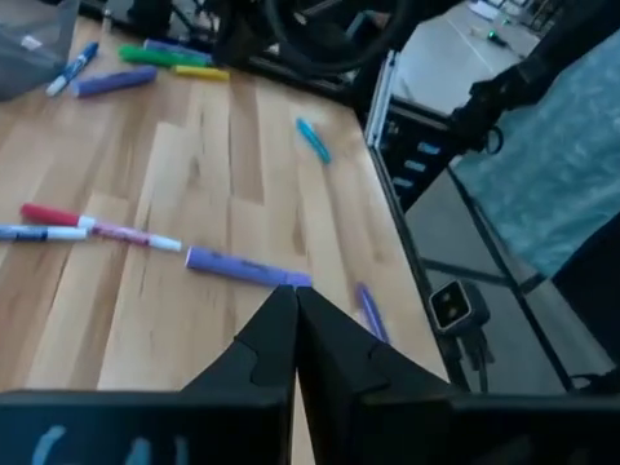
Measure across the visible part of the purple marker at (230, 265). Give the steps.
Physical span ≈ 12.0 cm
Opposite edges: (187, 256), (310, 283)
Span in pixels = √((310 - 187)² + (283 - 256)²) = 126 px
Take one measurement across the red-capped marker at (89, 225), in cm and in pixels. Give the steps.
Physical span ≈ 13.6 cm
Opposite edges: (21, 209), (182, 247)
Span in pixels = √((182 - 21)² + (247 - 209)²) = 165 px
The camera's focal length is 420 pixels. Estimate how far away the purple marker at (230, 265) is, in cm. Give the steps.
Depth = focal length × physical span / span in pixels = 420 × 12.0 / 126 = 40.0 cm
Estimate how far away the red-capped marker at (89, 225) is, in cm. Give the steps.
Depth = focal length × physical span / span in pixels = 420 × 13.6 / 165 = 34.6 cm
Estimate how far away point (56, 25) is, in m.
0.448
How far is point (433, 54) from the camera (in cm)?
381.3
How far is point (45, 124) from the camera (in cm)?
43.0
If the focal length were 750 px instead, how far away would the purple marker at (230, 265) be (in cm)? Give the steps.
Depth = focal length × physical span / span in pixels = 750 × 12.0 / 126 = 71.4 cm
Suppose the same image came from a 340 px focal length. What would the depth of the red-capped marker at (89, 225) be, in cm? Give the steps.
Depth = focal length × physical span / span in pixels = 340 × 13.6 / 165 = 28.0 cm
